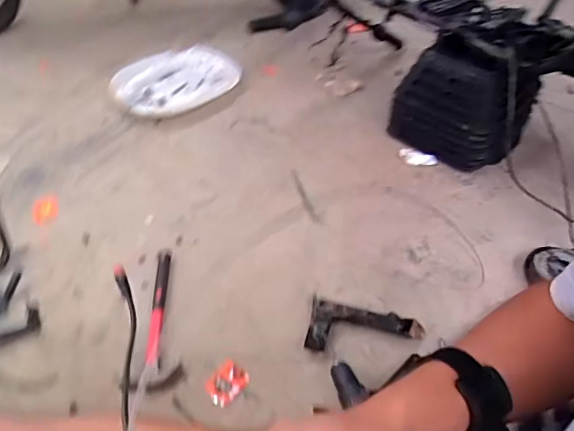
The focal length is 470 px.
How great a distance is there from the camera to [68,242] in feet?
3.091

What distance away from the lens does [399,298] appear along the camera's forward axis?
2.950ft

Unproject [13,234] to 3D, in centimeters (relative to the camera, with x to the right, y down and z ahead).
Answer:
(-55.0, 3.7, 92.2)

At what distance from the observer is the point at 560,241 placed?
0.990 meters

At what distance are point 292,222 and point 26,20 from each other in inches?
49.28

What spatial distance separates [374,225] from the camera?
102.8cm

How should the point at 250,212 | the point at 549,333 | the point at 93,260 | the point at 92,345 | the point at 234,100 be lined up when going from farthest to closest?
the point at 234,100, the point at 250,212, the point at 93,260, the point at 92,345, the point at 549,333

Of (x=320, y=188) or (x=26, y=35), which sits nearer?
(x=320, y=188)

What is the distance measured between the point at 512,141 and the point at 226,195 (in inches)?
26.47

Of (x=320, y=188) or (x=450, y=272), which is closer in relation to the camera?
(x=450, y=272)

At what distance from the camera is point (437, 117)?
110.1 cm

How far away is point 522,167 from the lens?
4.098ft

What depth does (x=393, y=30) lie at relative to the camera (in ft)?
4.864

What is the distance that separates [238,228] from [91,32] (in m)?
1.071

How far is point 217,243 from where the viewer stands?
97.8cm

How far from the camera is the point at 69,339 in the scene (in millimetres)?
791

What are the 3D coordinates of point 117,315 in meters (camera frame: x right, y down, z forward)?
(-0.302, 0.178, 0.825)

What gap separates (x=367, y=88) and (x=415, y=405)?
3.837 feet

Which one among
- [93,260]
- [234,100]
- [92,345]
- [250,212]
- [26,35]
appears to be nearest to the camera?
[92,345]

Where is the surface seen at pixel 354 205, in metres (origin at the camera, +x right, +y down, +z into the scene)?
(0.148, -0.023, 1.064)

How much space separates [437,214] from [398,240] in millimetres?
123

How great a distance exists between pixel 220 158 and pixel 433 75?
531mm

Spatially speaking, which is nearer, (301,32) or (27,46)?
(301,32)
